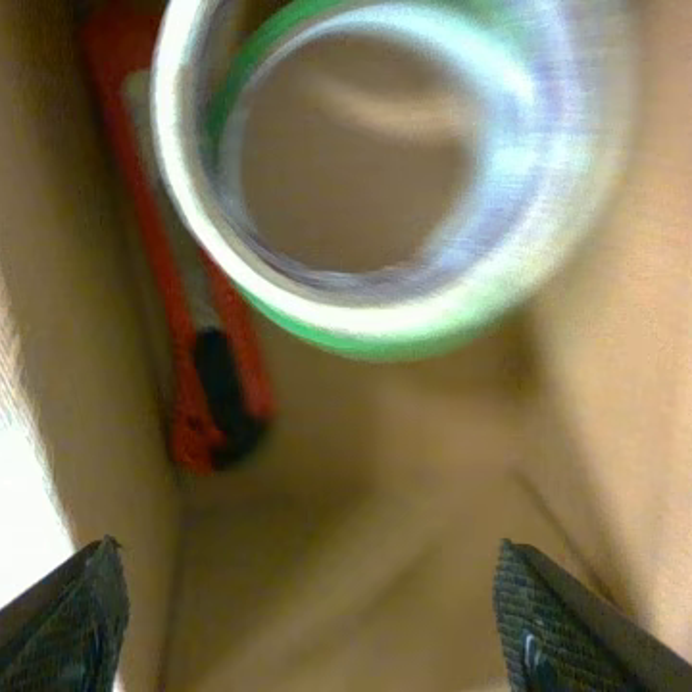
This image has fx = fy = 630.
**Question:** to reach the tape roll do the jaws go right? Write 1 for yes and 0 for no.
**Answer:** 1

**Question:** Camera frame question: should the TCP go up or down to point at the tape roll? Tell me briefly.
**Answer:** Needs to go up.

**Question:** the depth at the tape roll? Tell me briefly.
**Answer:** Around 14.2 cm.

